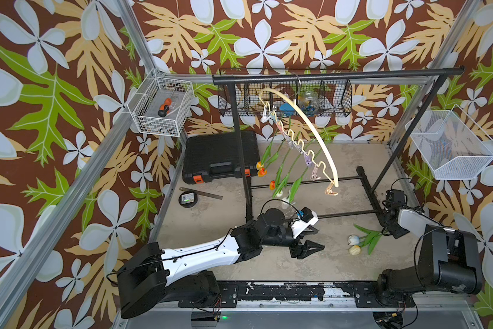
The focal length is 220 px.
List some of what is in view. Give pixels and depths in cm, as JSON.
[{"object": "metal ruler", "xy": [206, 194], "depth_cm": 101.8}, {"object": "white wire basket", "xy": [160, 106], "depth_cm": 81.8}, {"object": "black base rail", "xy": [258, 294], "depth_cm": 76.8}, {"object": "white mesh basket", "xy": [452, 147], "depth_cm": 83.0}, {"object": "round black digital scale", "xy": [187, 199], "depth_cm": 97.7}, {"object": "red black screwdriver", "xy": [163, 111], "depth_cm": 81.0}]
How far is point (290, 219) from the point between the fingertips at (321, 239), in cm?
14.6
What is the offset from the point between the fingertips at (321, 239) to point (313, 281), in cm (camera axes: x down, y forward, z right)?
19.3, 10.7, -0.6
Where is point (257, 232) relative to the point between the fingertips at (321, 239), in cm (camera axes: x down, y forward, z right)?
-5.1, -9.4, -19.4
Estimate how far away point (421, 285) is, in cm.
50.7
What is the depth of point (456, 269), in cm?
44.1
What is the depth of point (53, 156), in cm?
51.5
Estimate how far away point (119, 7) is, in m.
0.732
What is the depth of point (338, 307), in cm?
75.1
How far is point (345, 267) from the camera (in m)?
0.825
